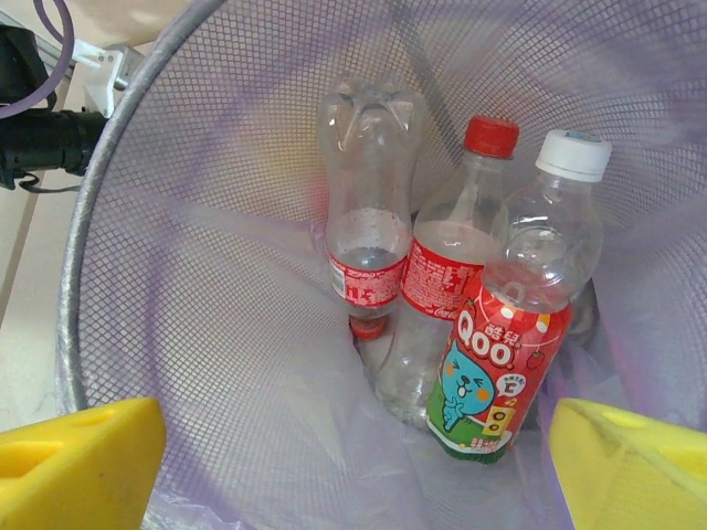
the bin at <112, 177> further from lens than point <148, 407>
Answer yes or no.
yes
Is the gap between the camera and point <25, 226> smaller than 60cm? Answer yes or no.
no
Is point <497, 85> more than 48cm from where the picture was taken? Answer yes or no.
no
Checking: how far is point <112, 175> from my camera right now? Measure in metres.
0.207m
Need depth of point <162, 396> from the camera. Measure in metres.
0.204m
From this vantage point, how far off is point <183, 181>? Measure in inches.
9.3in
